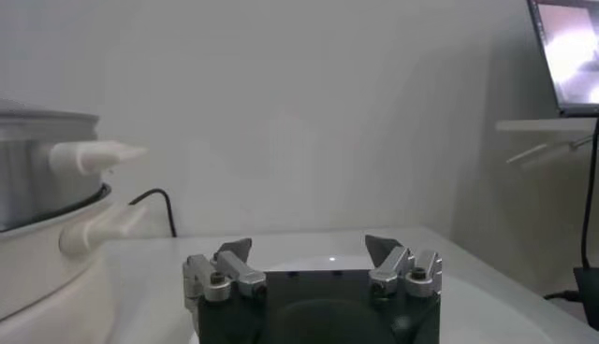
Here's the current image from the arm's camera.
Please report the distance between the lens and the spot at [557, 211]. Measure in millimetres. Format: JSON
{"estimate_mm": 706}
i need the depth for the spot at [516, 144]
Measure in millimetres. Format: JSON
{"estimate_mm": 668}
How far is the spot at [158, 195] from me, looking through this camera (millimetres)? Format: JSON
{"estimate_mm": 588}
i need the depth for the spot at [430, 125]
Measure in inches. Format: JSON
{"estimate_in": 24.9}
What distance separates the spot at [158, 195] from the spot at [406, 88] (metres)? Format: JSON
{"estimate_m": 0.524}
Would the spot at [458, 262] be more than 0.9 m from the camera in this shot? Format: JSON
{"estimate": false}
